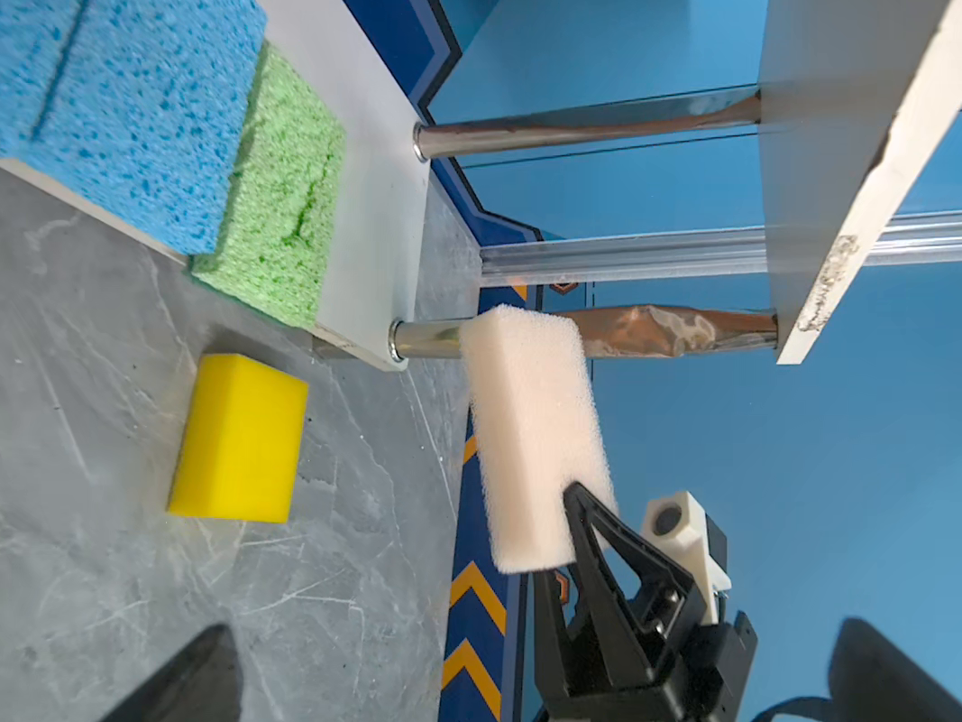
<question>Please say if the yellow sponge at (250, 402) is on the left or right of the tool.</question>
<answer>Left</answer>
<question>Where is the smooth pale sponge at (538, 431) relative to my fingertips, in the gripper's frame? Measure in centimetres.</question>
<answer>Right by 0.3 centimetres, down by 8.7 centimetres, forward by 16.9 centimetres</answer>
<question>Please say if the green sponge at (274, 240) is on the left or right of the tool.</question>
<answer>Left</answer>
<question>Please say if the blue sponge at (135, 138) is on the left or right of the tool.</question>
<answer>Left</answer>
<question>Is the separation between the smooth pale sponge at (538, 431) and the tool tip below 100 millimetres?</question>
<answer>Nope</answer>
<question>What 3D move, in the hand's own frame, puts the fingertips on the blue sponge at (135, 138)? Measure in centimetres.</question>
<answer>Left by 14.6 centimetres, up by 4.0 centimetres, forward by 16.9 centimetres</answer>
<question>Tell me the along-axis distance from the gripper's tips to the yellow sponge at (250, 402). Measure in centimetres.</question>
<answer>23.7 centimetres</answer>
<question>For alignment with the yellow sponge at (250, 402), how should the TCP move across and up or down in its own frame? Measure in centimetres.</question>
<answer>Left by 16.5 centimetres, down by 11.6 centimetres</answer>
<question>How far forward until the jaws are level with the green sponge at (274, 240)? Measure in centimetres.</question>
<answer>22.0 centimetres</answer>
